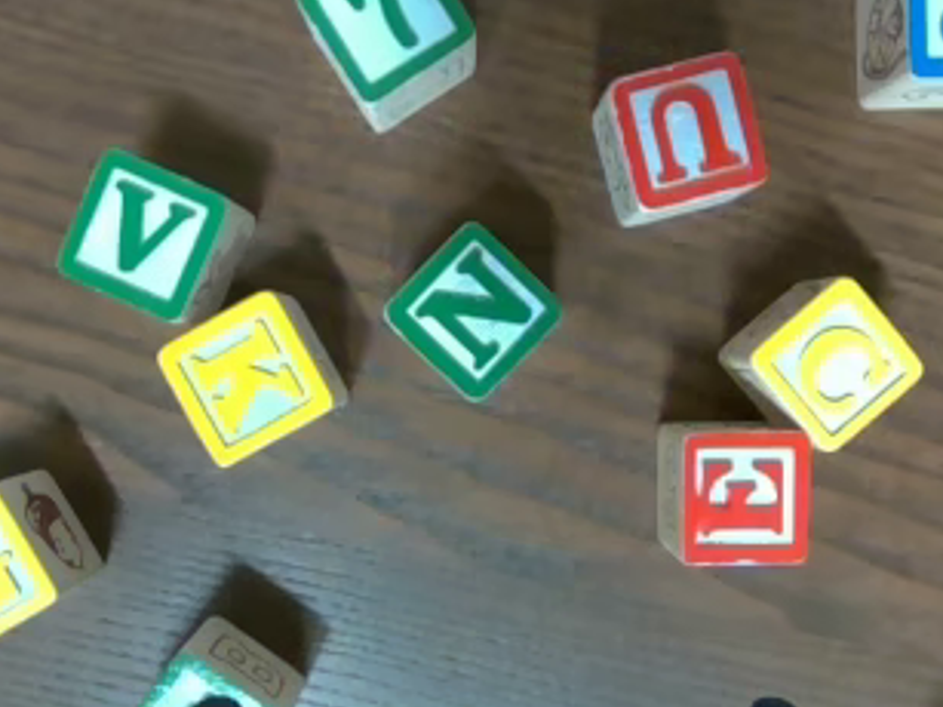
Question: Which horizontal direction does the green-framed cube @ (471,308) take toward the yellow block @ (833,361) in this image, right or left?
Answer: right

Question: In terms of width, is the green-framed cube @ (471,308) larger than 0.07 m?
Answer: no

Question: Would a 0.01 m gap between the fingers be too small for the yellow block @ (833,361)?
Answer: yes

